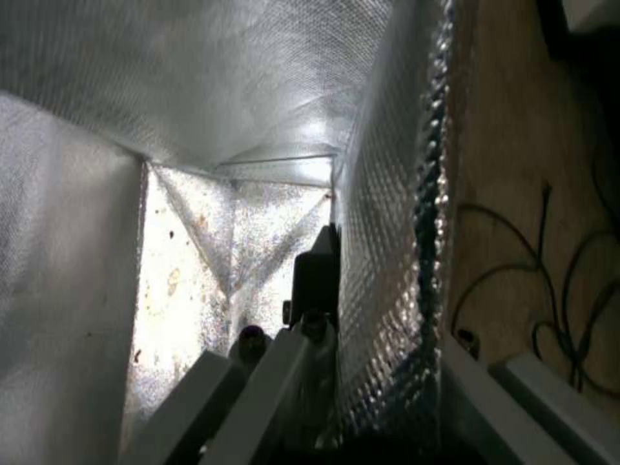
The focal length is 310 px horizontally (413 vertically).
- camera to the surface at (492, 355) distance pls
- Around 58.2 centimeters.
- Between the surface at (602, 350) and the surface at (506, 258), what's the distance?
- About 26.3 centimeters.
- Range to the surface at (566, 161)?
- Roughly 72.6 centimeters from the viewpoint.
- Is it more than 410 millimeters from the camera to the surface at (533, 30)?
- Yes
